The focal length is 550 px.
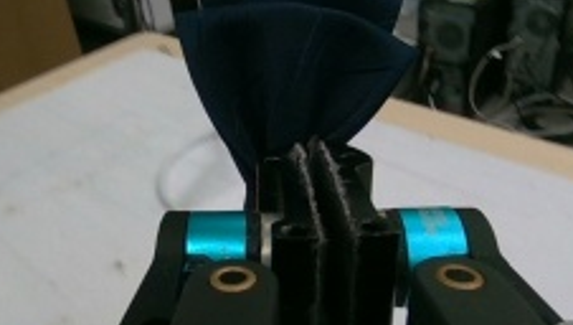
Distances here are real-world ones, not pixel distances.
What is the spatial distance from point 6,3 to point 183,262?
6.787ft

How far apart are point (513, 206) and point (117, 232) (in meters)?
0.275

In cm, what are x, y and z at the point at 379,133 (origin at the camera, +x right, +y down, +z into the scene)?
(7.7, -2.4, 46.9)

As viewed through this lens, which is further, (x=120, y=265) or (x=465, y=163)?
(x=465, y=163)

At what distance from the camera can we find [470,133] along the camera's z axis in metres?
0.485

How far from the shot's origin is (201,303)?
0.210 feet

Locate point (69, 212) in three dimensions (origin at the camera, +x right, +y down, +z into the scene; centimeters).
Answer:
(-16.8, 3.8, 41.6)

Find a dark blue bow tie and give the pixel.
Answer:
(292, 77)

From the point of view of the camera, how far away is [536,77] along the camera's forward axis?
5.607 feet

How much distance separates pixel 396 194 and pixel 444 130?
0.389 ft

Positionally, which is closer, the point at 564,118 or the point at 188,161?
the point at 188,161

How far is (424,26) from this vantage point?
5.354 feet

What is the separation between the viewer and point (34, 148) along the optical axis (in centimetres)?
50.2

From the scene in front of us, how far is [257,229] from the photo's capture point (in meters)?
0.088

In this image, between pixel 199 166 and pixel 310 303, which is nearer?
pixel 310 303

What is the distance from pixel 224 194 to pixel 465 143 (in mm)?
208

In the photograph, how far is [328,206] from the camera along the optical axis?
0.092 metres

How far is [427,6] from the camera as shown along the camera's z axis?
159.3 centimetres
